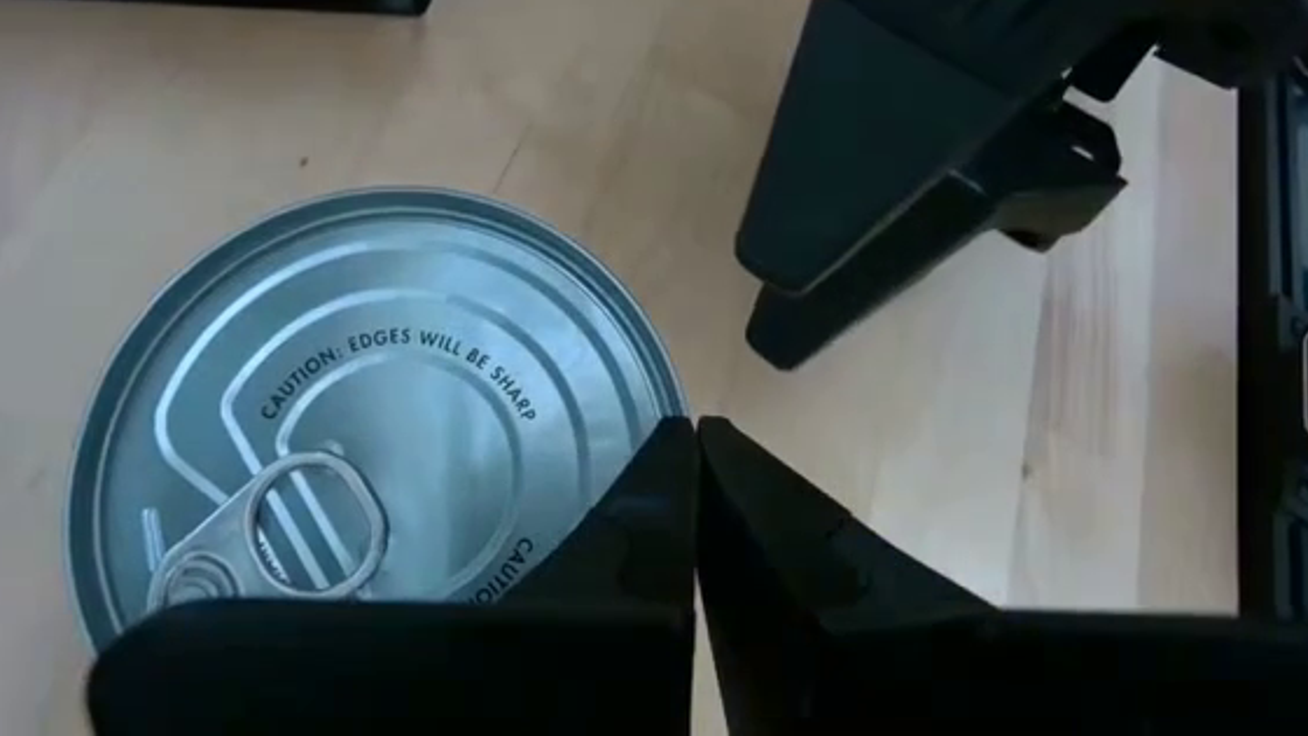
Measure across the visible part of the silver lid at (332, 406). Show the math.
Real span ≈ 8.6 cm
Endpoints: (83, 434), (670, 369)
Apparent span = √((670 − 83)² + (434 − 369)²) = 591 px
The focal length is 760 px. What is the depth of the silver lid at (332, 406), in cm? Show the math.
Distance = focal length × real span ÷ apparent span = 760 × 8.6 ÷ 591 = 11.1 cm
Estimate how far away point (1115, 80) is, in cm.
14.7
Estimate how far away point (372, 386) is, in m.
0.11
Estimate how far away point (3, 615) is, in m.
0.12
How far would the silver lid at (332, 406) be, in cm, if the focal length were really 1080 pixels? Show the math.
Distance = focal length × real span ÷ apparent span = 1080 × 8.6 ÷ 591 = 15.7 cm
